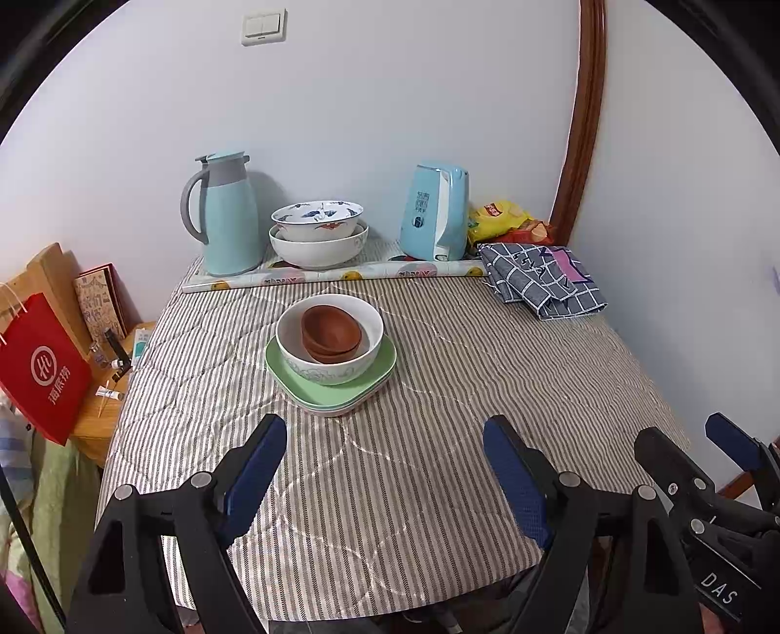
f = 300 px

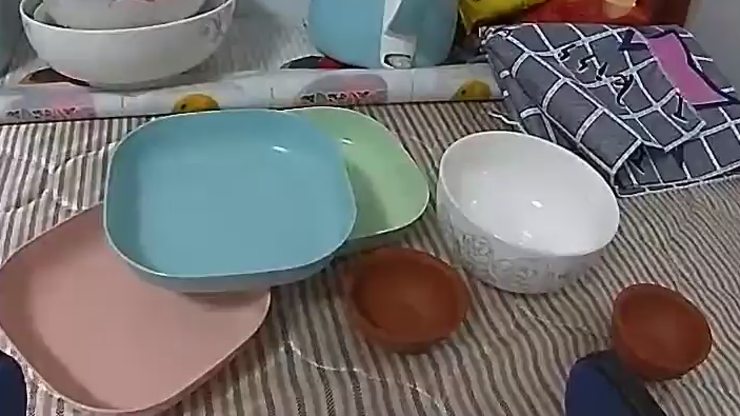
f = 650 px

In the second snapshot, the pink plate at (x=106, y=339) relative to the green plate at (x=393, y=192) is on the left.
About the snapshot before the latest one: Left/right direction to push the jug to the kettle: right.
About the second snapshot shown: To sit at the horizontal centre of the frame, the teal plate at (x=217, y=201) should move right.
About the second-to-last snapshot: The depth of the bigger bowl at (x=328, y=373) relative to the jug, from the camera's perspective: closer.
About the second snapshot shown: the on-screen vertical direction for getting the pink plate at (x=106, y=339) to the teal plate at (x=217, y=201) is up
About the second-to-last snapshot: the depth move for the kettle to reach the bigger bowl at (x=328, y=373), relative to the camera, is closer
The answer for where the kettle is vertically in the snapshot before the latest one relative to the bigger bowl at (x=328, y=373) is up.
